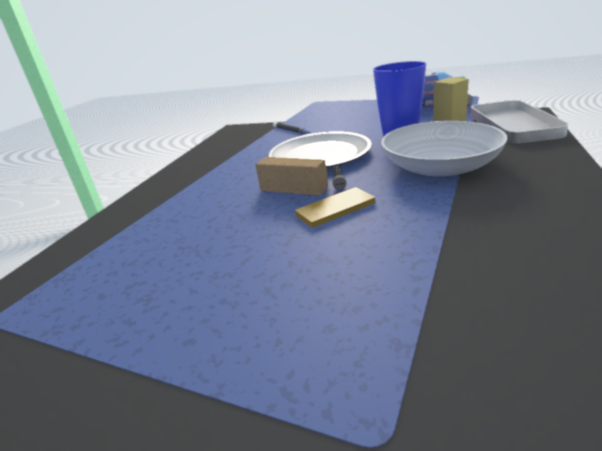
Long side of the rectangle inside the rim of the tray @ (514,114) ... 14.2 cm
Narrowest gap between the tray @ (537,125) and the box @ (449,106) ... 3.5 cm
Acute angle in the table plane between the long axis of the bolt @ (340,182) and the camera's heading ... 5 degrees
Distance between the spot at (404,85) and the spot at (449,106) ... 6.5 cm
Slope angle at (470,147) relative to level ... 33 degrees
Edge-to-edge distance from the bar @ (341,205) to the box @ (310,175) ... 2.1 cm
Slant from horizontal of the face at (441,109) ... 90 degrees
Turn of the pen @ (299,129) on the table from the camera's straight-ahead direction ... 34 degrees
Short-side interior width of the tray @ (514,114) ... 6.9 cm
